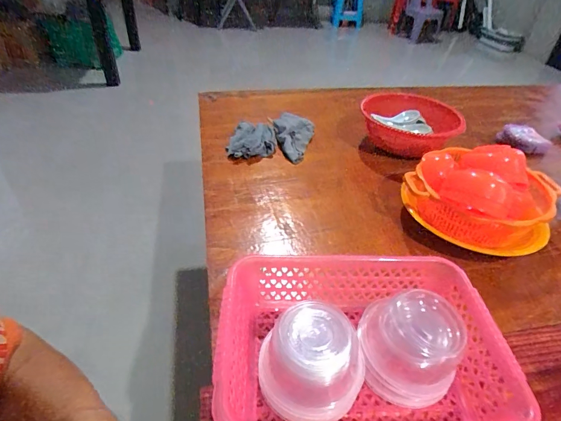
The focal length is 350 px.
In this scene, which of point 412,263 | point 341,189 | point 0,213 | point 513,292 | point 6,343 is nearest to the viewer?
point 6,343

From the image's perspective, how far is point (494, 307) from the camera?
0.51 meters

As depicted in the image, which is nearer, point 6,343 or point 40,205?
point 6,343

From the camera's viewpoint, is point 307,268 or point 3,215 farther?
point 3,215

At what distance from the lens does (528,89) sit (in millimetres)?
1258

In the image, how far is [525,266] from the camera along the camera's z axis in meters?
0.56

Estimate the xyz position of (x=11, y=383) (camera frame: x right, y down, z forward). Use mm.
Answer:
(-210, 135, 273)

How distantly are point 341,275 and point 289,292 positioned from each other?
75 millimetres

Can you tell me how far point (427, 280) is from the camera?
1.545 ft

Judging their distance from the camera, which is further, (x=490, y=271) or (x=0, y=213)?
(x=0, y=213)

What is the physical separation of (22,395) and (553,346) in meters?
0.60

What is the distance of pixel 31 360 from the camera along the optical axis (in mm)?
292

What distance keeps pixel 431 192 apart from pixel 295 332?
0.36 m

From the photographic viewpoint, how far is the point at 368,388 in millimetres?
403

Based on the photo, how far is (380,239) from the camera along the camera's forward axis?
1.984 feet

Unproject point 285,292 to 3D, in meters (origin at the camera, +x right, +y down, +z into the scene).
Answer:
(0.006, 0.114, 0.482)

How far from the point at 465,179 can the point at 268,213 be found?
33.2cm

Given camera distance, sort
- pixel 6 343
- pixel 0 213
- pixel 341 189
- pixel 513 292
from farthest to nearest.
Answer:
1. pixel 0 213
2. pixel 341 189
3. pixel 513 292
4. pixel 6 343

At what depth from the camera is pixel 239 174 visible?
2.422 feet

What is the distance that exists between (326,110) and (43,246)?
5.705 ft

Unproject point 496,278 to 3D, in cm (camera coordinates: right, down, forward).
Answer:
(33.4, 10.6, 54.1)

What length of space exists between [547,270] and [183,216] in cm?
176.7

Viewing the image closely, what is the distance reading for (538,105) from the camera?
1169mm
